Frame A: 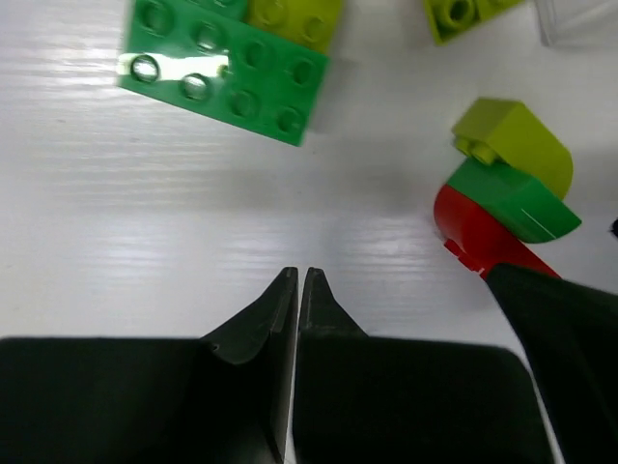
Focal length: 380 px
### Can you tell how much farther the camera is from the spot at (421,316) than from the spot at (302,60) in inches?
~3.6 inches

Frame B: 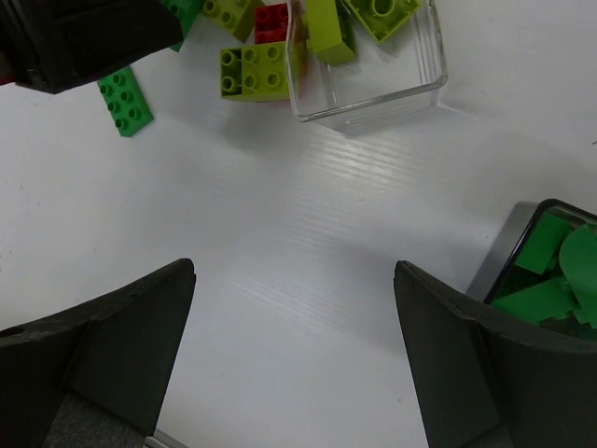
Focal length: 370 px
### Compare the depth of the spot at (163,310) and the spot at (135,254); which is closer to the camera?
the spot at (163,310)

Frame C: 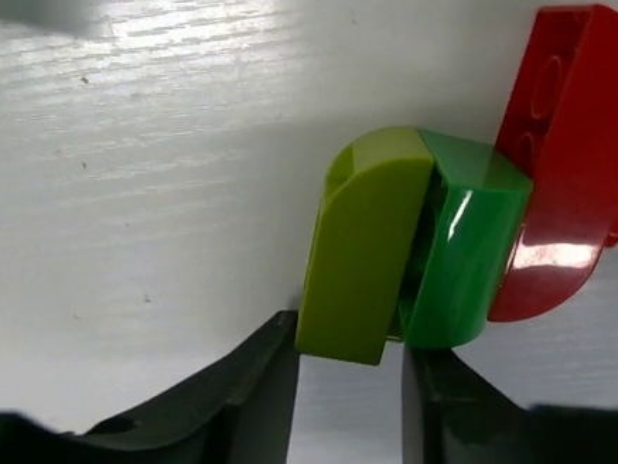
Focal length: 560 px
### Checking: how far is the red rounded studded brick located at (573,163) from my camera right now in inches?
~4.1 inches

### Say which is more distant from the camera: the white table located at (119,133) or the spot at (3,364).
the spot at (3,364)

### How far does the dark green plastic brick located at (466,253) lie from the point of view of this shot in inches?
~3.9 inches

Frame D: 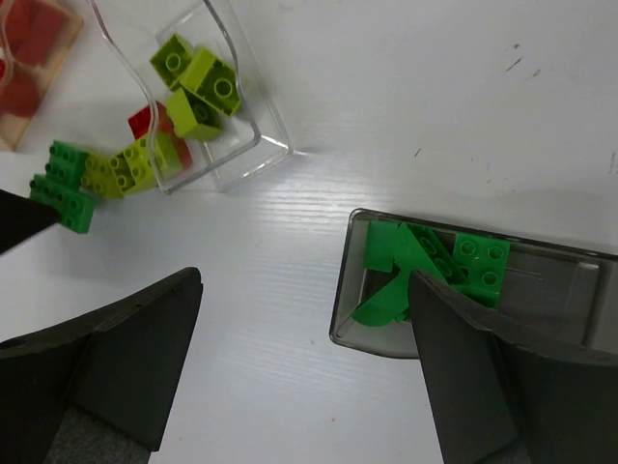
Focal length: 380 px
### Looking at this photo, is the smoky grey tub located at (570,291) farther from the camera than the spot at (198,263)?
nope

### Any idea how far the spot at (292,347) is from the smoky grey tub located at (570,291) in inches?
~7.8 inches

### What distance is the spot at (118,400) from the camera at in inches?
~3.5 inches

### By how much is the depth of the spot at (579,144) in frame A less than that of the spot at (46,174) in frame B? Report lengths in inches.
6.7 inches

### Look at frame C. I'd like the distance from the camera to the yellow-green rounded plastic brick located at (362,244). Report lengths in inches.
~4.2 inches

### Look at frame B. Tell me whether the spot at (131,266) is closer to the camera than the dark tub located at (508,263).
nope

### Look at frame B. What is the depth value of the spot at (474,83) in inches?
~8.9 inches

